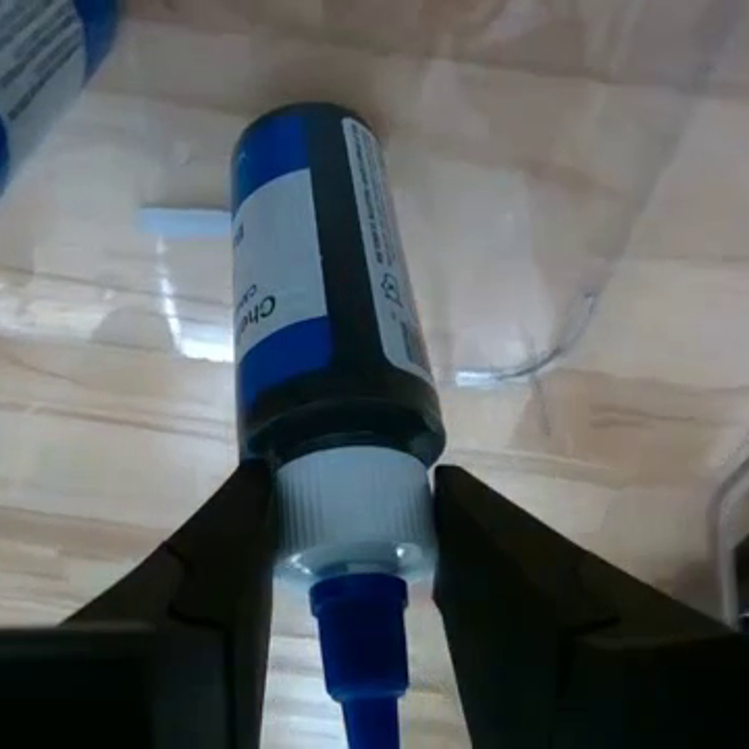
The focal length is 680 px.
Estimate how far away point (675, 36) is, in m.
0.138
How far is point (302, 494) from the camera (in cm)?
9.8
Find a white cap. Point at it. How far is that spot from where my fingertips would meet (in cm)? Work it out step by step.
Where the fingertips would meet: pixel (356, 493), depth ≈ 10.9 cm
White cap: pixel (356, 489), depth ≈ 9.7 cm
Ahead = object depth - fingertip depth = 9.7 - 10.9 = -1.2 cm
Right of the fingertips ≈ -0.1 cm
Down from the fingertips ≈ -0.3 cm
Total distance = sqrt(ahead^2 + right^2 + down^2) = sqrt((-1.2)^2 + (-0.1)^2 + (-0.3)^2) = 1.2 cm
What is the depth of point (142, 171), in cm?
17.7
